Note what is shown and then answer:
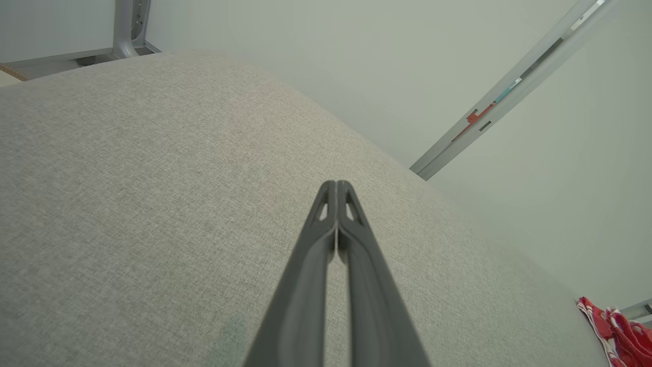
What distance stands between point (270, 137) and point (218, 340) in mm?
209

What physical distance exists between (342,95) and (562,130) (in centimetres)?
60.2

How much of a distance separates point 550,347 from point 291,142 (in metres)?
0.442

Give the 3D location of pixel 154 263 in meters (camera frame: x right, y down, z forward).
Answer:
(-0.112, 0.058, 0.159)

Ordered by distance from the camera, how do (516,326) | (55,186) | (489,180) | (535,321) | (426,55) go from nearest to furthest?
(55,186) → (516,326) → (535,321) → (426,55) → (489,180)

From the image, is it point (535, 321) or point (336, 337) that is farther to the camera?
point (535, 321)

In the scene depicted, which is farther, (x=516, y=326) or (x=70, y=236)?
(x=516, y=326)

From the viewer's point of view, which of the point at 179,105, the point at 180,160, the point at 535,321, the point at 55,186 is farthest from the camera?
the point at 535,321

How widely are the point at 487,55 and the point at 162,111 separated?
703 millimetres

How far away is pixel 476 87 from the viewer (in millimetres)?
642

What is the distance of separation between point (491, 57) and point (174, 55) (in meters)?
0.684

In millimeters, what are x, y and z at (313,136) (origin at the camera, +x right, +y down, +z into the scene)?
(-17, -55, 352)

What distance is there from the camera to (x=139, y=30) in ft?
2.438

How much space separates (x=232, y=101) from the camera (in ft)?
1.032

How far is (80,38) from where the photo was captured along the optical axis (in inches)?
22.94

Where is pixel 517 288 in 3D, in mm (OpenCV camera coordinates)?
(298, 175, 375)

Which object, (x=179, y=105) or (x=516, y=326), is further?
(x=516, y=326)

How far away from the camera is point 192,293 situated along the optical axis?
0.524ft

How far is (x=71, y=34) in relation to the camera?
0.559 m

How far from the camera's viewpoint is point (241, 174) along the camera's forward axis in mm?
238

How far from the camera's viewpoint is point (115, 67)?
26.6cm

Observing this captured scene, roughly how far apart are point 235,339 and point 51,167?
0.168 metres

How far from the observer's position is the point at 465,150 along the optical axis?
2.403ft
